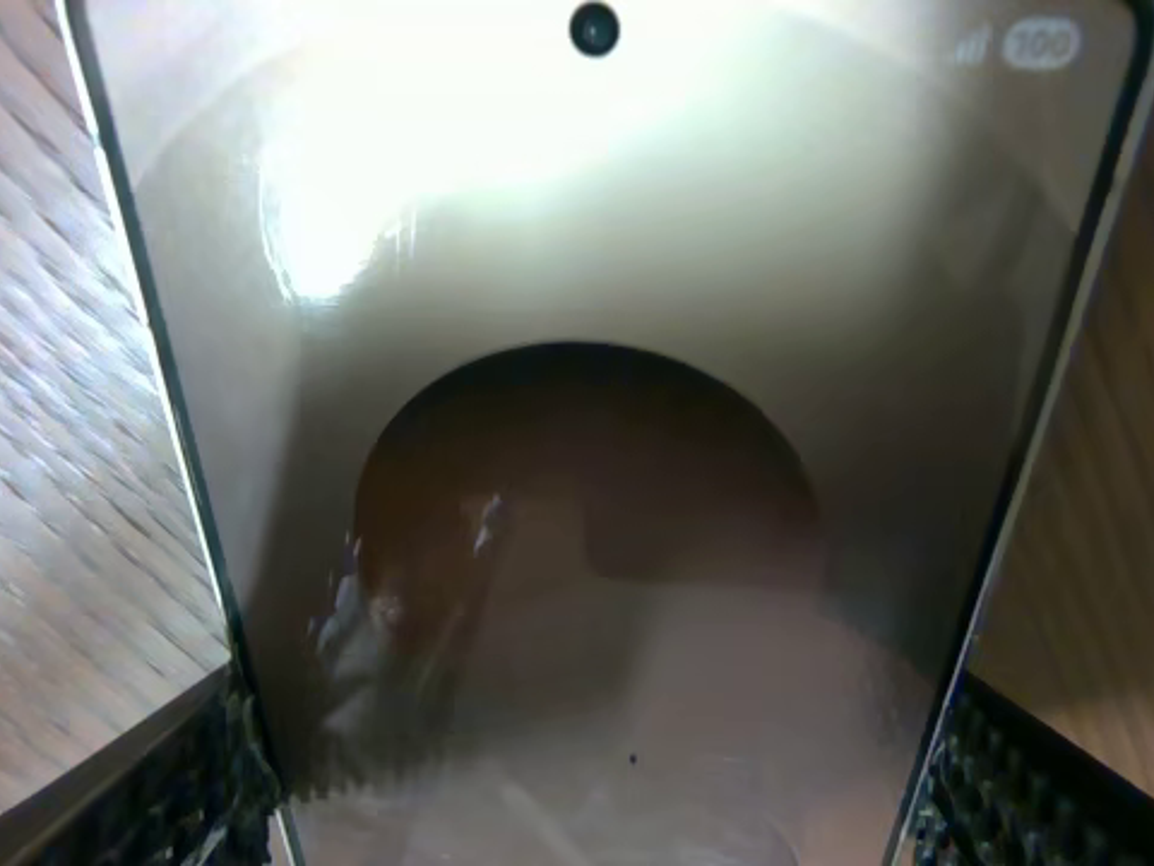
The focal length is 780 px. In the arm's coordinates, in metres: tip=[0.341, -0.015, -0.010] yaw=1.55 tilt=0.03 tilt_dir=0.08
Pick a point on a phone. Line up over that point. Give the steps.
Phone: at (616, 273)
Going straight down, the gripper lands at: (606, 709)
Gap right in the picture ≈ 0.001 m
Gap up in the picture ≈ 0.053 m
Picture right, in the arm's axes = (cos(yaw), sin(yaw)) = (cos(1.55), sin(1.55)) = (0.021, 1.000)
Picture up, in the arm's axes = (-sin(yaw), cos(yaw)) = (-1.000, 0.021)
Move = gap right * picture right + gap up * picture up = 0.001 * (0.021, 1.000) + 0.053 * (-1.000, 0.021) = (-0.053, 0.002) m
Goal = tip + move = (0.341, -0.015) + (-0.053, 0.002) = (0.288, -0.013) m
Length of the move = sqrt((-0.053)^2 + 0.002^2) = 0.053 m
Lined up before moving (within 0.02 m)? 0.053 >= 0.02, so no
